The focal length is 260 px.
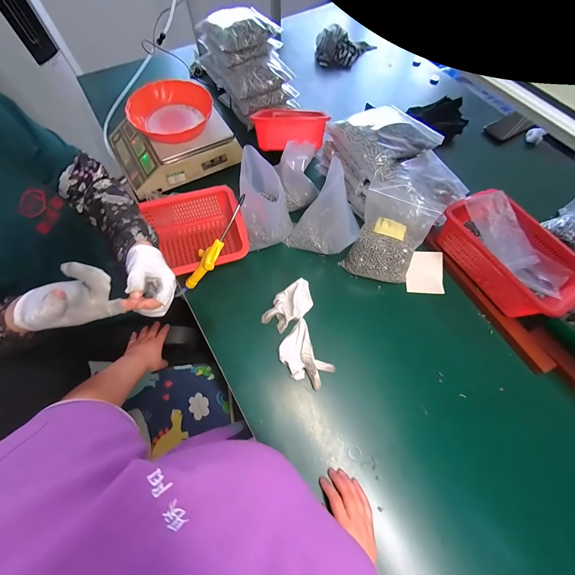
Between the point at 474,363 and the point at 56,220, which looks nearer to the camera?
the point at 56,220

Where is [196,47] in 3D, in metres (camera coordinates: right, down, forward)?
(-0.333, -0.879, 0.968)

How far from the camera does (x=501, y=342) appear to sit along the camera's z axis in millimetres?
614

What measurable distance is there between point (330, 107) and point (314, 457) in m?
1.127

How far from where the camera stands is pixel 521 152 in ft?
2.811

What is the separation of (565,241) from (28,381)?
1.352 m

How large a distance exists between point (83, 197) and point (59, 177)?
4.2 centimetres

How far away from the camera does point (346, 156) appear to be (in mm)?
642

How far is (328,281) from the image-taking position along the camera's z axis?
68.8 cm

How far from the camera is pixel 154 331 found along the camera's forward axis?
1.992 ft

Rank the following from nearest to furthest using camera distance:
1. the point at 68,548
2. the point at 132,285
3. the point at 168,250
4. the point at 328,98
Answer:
the point at 68,548
the point at 132,285
the point at 168,250
the point at 328,98

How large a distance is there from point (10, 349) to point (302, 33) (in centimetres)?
138.1

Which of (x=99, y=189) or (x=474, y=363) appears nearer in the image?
(x=99, y=189)

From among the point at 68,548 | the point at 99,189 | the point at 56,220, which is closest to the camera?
the point at 68,548

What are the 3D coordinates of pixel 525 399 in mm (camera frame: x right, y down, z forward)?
(544, 257, 606)

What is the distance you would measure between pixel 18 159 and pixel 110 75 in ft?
2.854

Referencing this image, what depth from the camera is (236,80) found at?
0.824m

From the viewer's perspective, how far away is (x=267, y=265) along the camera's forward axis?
69.5 cm

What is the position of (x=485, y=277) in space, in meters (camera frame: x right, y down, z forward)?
(0.444, -0.021, 0.593)

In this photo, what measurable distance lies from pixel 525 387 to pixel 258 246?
695 mm

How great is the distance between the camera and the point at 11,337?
14.20 inches

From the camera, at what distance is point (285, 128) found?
66.3cm
